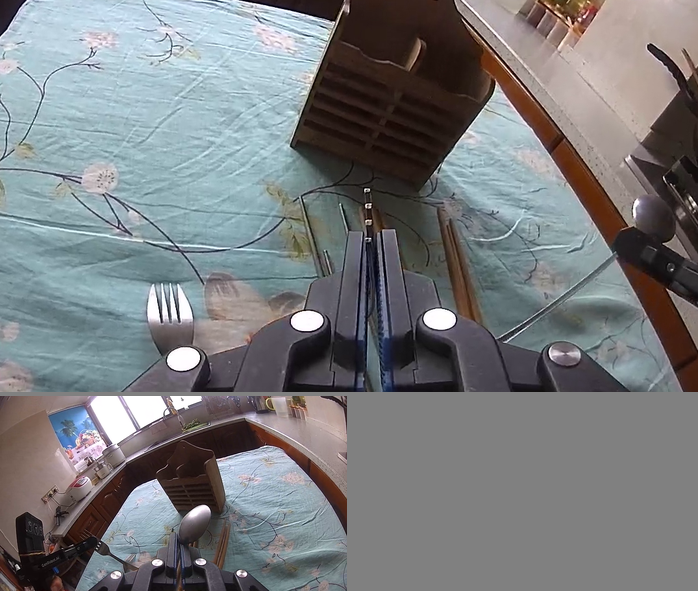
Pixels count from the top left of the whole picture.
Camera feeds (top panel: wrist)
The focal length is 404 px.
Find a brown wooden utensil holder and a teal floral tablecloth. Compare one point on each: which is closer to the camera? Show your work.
Brown wooden utensil holder: pixel (394, 93), depth ≈ 36.9 cm
Teal floral tablecloth: pixel (93, 112), depth ≈ 31.4 cm
Comparison: 31.4 < 36.9
Closer: teal floral tablecloth
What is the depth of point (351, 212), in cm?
37.7
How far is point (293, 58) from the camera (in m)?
0.53
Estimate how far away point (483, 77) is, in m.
0.39
